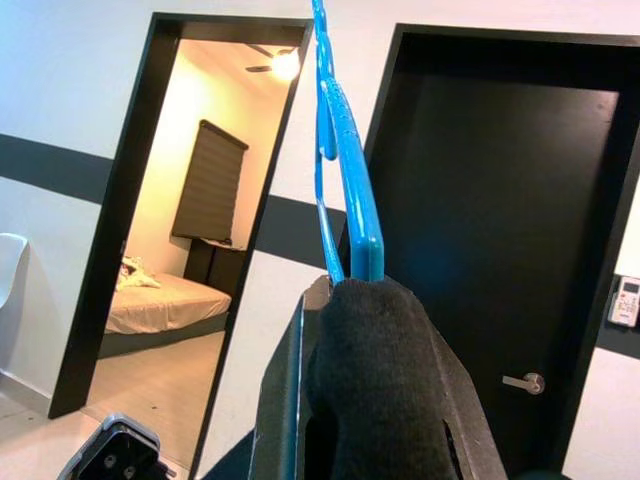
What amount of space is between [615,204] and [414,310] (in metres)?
1.389

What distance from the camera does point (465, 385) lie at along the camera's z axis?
7.7cm

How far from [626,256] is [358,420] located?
1356 mm

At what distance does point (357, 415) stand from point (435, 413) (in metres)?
0.012

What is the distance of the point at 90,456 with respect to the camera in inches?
9.29

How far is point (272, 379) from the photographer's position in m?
0.080

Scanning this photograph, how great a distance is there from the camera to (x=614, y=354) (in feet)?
3.570

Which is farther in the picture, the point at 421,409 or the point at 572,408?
the point at 572,408

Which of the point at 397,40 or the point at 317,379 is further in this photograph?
the point at 397,40

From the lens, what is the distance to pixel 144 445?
0.825 feet

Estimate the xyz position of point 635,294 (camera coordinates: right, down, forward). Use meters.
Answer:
(0.855, 0.166, 1.093)

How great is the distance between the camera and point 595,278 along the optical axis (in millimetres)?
1166

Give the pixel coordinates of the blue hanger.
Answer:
(348, 190)

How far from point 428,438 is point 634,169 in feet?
4.628

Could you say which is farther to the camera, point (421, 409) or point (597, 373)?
point (597, 373)

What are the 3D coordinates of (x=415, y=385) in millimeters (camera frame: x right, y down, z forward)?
(15, 24, 63)

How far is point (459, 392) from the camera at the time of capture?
76mm

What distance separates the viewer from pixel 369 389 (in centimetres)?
6.3
